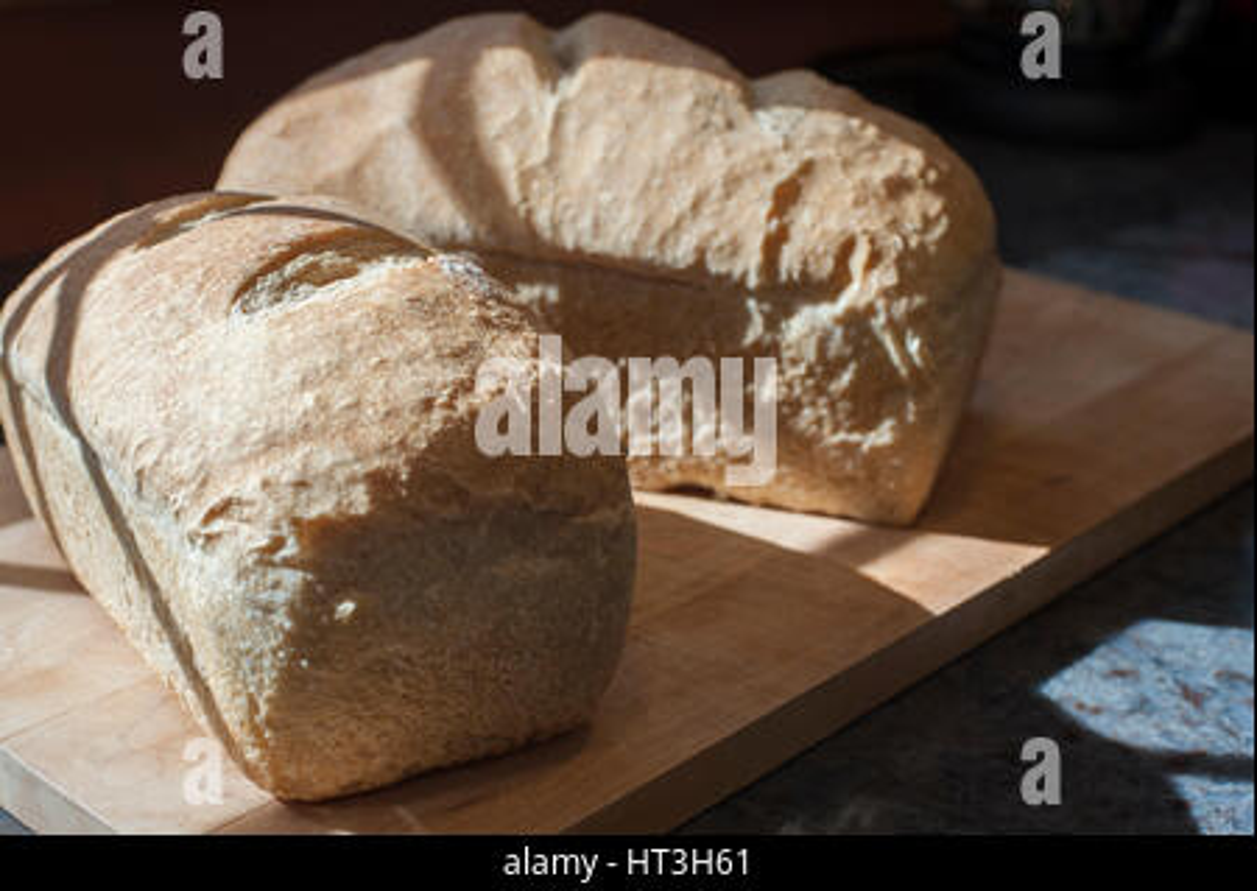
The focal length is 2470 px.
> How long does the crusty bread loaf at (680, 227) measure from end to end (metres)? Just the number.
0.210
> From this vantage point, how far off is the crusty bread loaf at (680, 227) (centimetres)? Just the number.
72.0
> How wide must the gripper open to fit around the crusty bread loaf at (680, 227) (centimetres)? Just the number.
12.3
